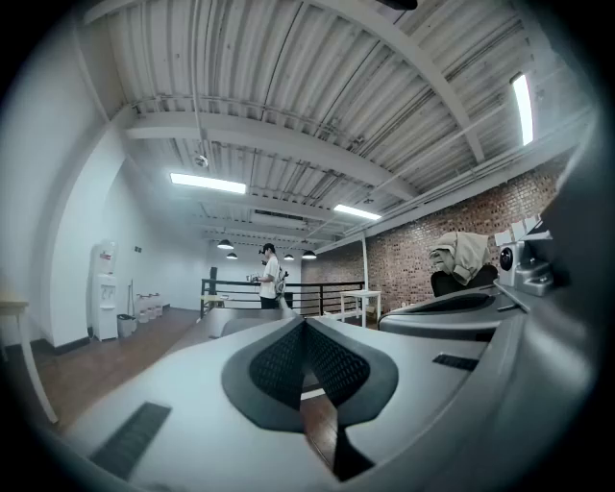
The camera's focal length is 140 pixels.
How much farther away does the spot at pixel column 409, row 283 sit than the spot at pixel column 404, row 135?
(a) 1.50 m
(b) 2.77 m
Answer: a
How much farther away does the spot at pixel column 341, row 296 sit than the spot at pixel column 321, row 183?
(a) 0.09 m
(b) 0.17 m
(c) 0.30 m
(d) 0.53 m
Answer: d
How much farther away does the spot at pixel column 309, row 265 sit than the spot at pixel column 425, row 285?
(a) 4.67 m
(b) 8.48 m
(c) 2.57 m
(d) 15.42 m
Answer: a
